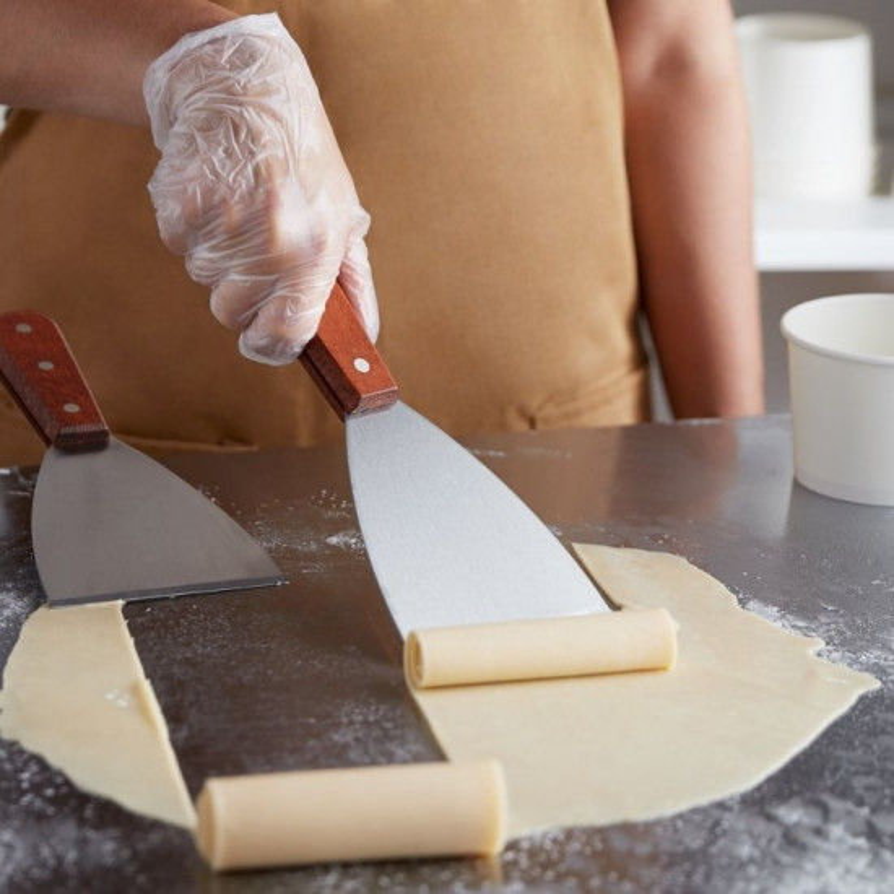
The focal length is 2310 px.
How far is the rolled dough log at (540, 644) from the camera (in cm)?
94.9
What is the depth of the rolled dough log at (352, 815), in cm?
83.6
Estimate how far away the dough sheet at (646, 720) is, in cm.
92.4
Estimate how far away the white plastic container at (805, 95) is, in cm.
179.0
